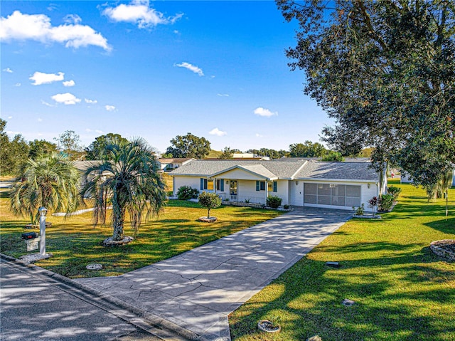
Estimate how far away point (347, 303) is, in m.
6.445
